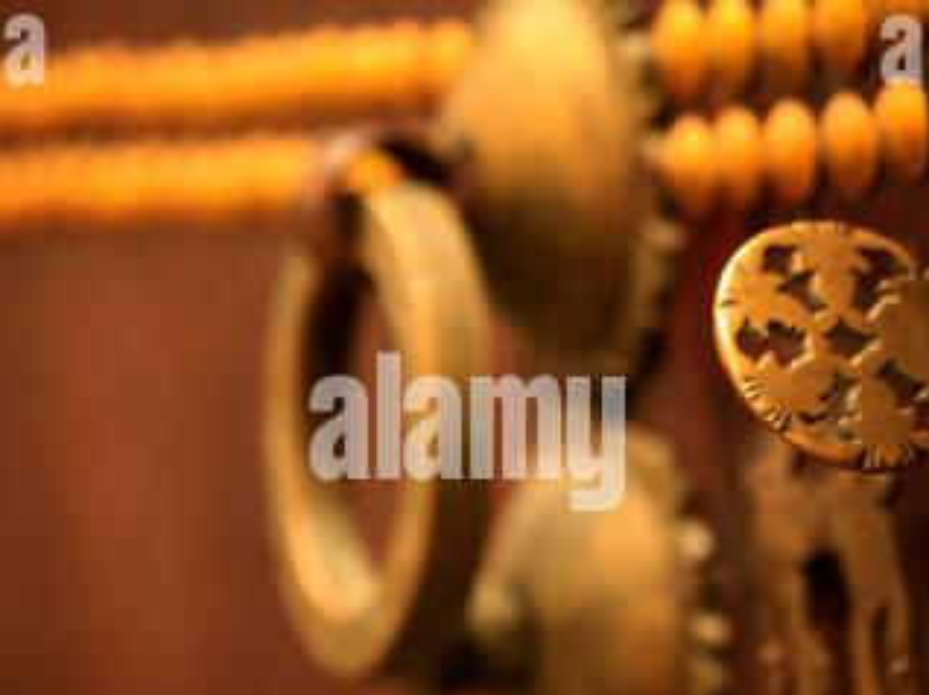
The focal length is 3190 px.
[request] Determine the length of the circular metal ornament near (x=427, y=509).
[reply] 7.4 centimeters
